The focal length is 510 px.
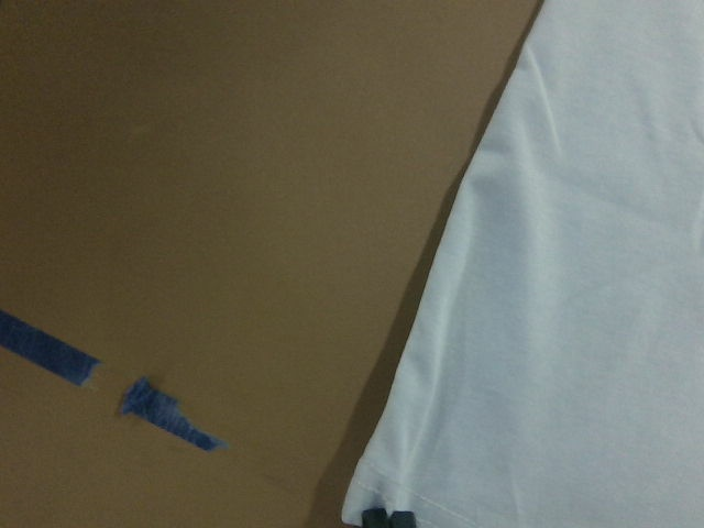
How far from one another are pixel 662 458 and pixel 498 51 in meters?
0.152

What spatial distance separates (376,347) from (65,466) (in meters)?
0.107

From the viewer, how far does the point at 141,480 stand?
16.4cm

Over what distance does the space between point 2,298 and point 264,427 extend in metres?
0.095

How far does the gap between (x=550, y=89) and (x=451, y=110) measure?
3.7 cm

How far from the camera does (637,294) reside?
6.99 inches

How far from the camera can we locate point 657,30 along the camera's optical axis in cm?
18.5

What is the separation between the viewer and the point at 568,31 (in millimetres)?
183

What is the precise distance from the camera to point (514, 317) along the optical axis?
0.572 ft

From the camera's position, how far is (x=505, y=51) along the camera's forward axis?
18.1 cm

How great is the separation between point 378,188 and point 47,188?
110mm

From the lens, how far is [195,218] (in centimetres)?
17.1

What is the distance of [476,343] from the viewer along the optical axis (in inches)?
6.80

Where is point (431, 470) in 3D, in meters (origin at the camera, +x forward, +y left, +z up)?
(0.169, -0.026, -0.067)

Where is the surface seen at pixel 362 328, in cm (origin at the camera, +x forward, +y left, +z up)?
(17.1, -0.3, -2.1)

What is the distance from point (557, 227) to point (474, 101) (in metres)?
0.052

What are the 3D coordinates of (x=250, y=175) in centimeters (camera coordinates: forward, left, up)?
(17.3, 3.5, 3.1)

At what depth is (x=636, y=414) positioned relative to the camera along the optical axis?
0.175 meters
